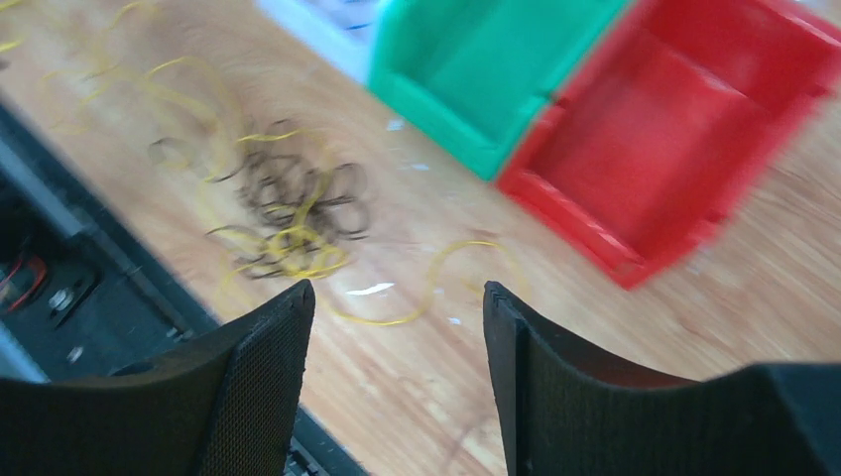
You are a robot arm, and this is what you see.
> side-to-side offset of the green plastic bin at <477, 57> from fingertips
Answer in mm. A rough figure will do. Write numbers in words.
fifty-five millimetres right
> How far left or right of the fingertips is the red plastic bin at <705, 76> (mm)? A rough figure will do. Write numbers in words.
two hundred twenty millimetres right
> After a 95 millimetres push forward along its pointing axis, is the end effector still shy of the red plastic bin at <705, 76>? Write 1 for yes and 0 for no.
1
